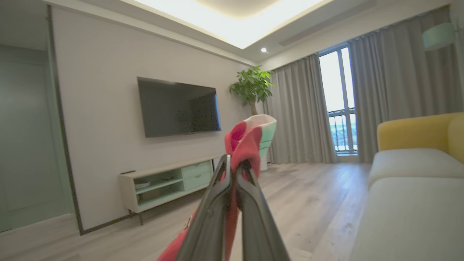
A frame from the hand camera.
- closer one (the wall-mounted television, the low cabinet): low cabinet
- the wall-mounted television breadth (feet): 2.3
- depth of the potted plant (feet): 10.3
